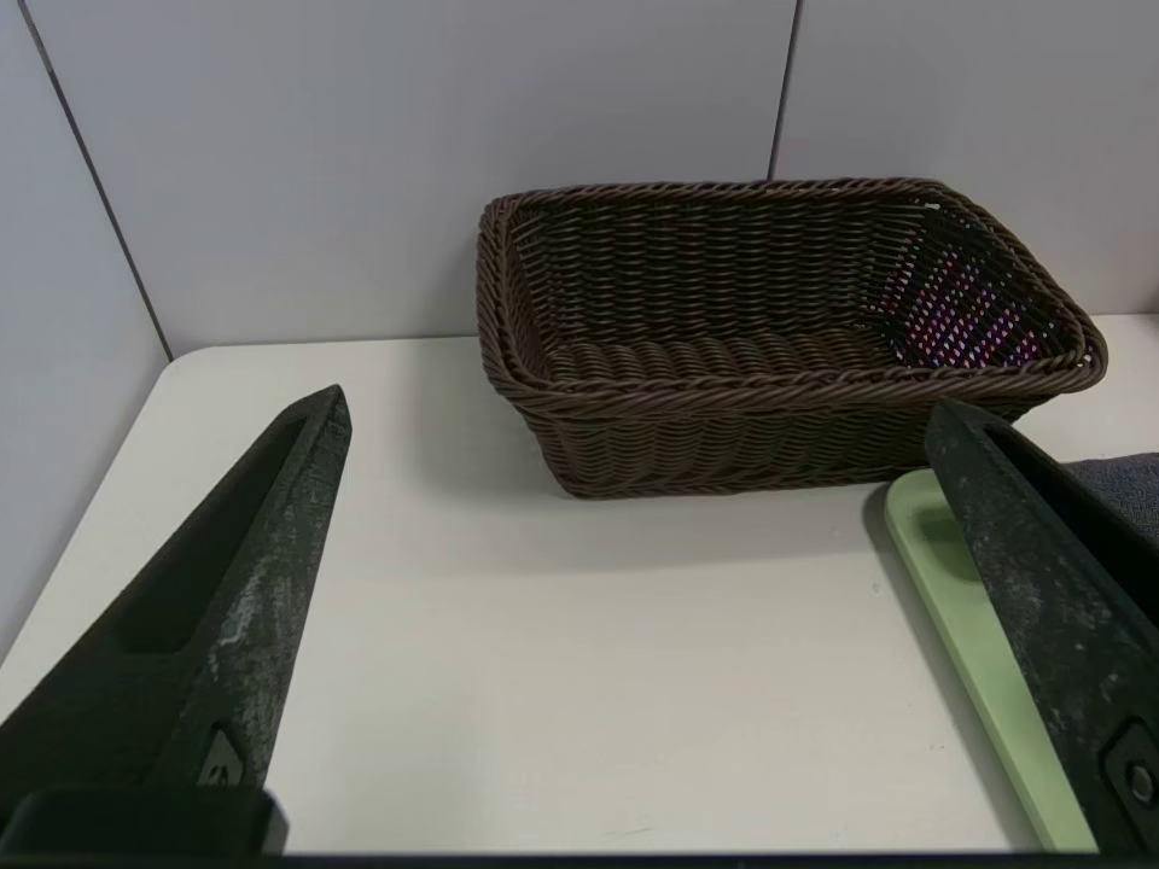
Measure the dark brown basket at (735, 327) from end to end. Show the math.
Real size ≈ 29.4 cm
Edge pixels: (482, 345), (1091, 324)
Size in pixels = √((1091 − 482)² + (345 − 324)²) = 609 px
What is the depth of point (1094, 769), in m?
0.082
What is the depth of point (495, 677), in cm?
34.4
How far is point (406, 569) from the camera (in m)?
0.390
